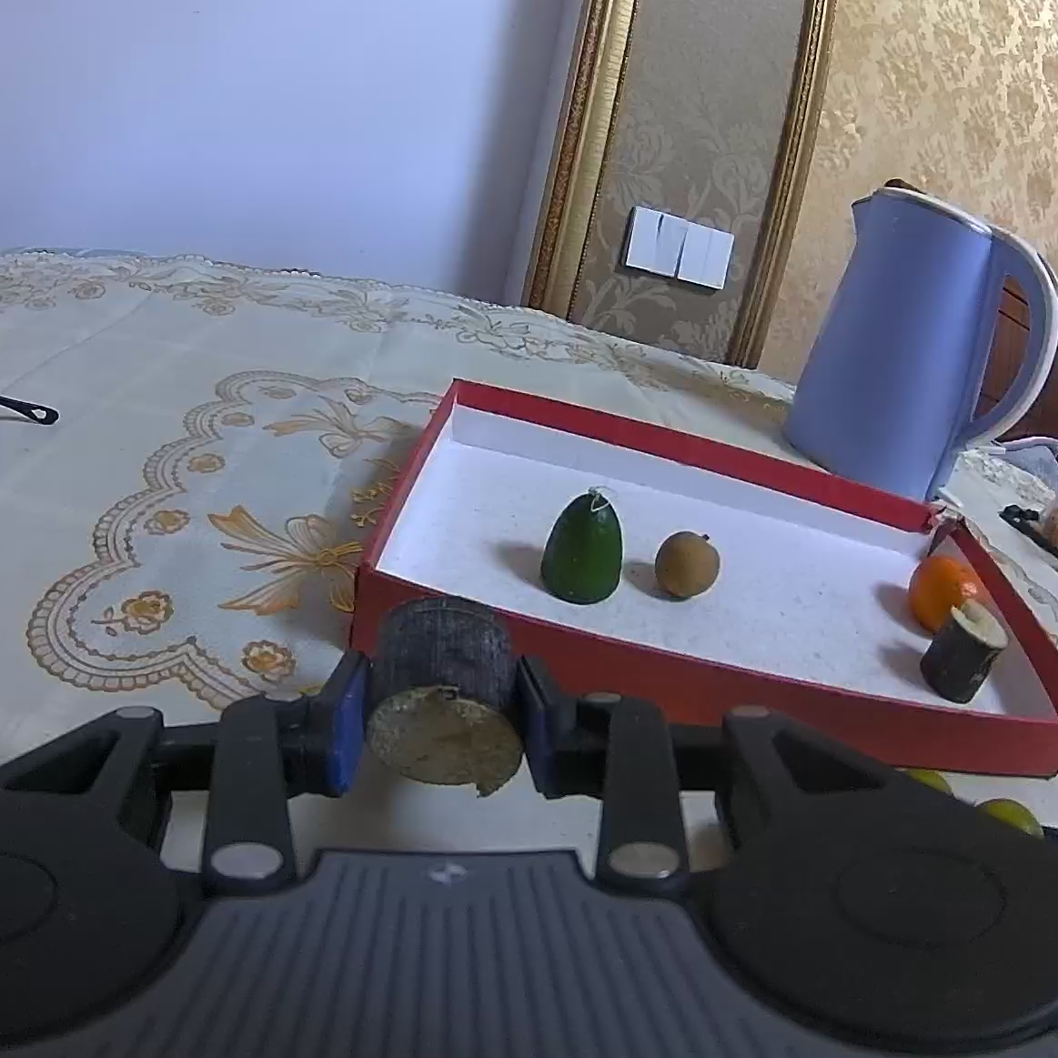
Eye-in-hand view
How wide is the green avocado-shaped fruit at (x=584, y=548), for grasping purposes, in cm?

2.9 cm.

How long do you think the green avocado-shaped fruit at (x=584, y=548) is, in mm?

42 mm.

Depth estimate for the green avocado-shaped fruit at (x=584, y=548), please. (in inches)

9.6 in.

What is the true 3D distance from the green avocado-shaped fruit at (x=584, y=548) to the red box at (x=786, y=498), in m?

0.173 m.

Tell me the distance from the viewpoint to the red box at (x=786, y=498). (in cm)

34.5 cm.

